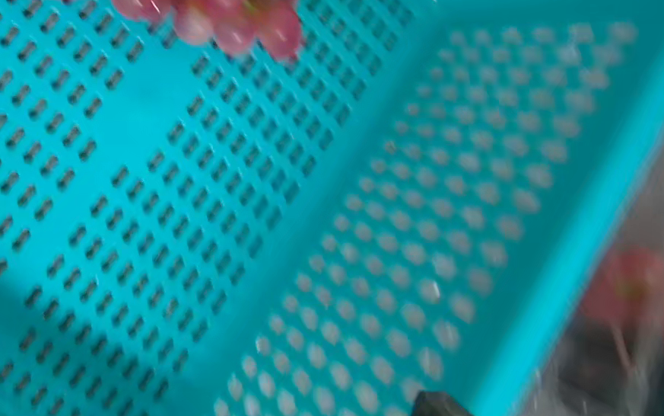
Operator: How much farther from the camera is the surface at <375, 23> than the surface at <613, 30> in inches?
Robot: About 1.6 inches.
Operator: How much farther from the camera is the surface at <568, 70> than the surface at <510, 335> in inches?
Robot: About 1.7 inches.
Operator: Distance between the surface at <612, 132> and the surface at <398, 286> please
Report lengths in inches.
Robot: About 3.4 inches.
